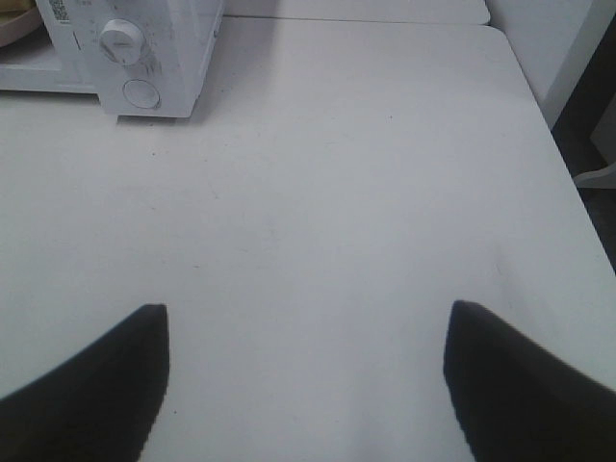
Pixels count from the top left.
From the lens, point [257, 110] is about 55 centimetres away.
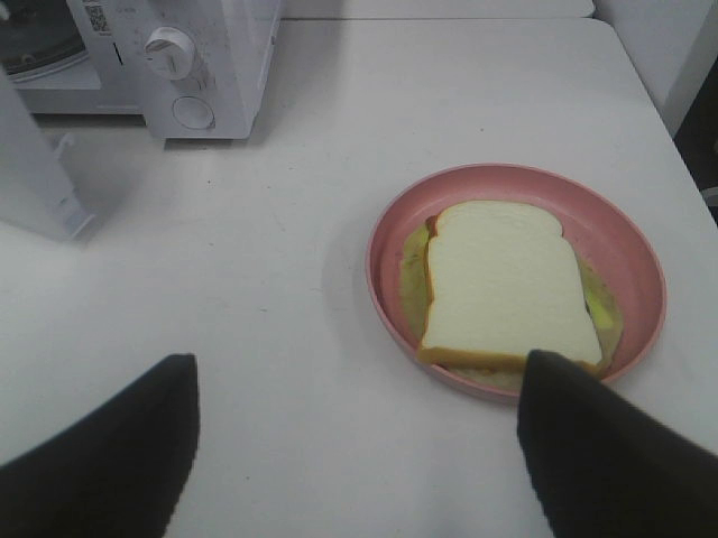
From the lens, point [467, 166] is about 46 centimetres away.
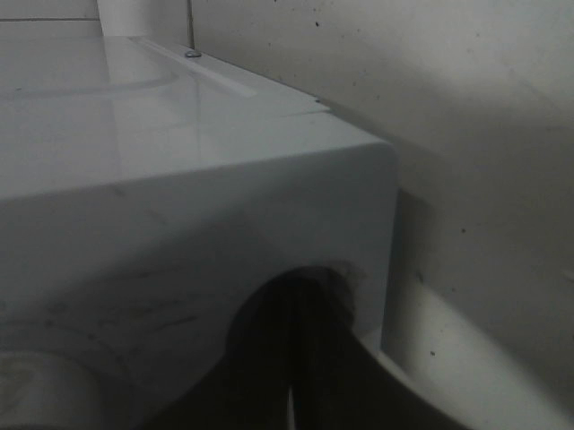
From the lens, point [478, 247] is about 11 centimetres away.
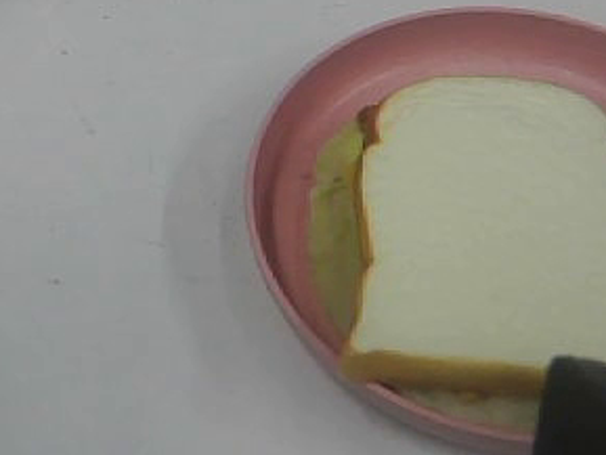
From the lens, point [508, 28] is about 47 centimetres away.
